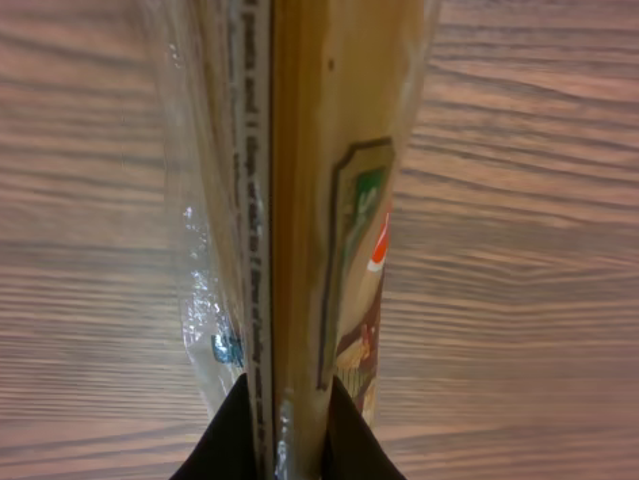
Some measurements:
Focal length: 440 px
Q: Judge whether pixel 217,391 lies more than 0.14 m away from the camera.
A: yes
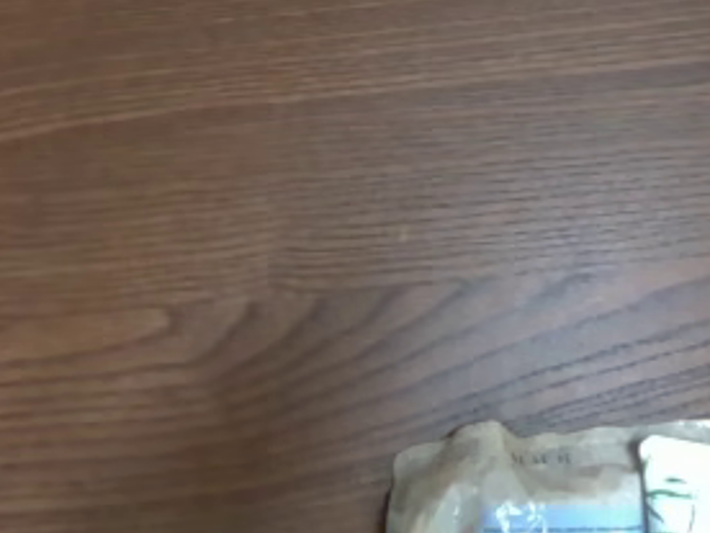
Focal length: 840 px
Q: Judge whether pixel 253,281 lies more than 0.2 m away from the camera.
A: yes
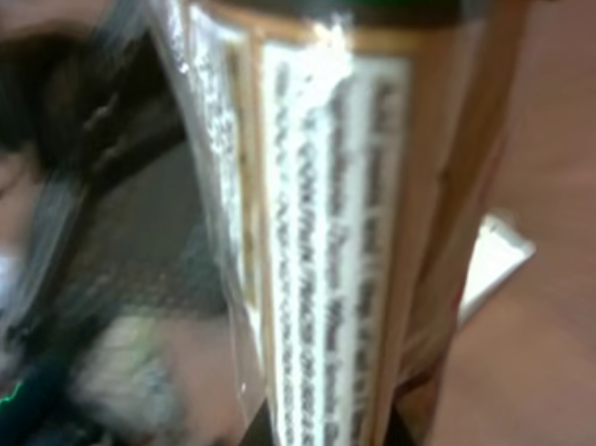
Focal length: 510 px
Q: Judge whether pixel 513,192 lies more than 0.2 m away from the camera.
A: yes
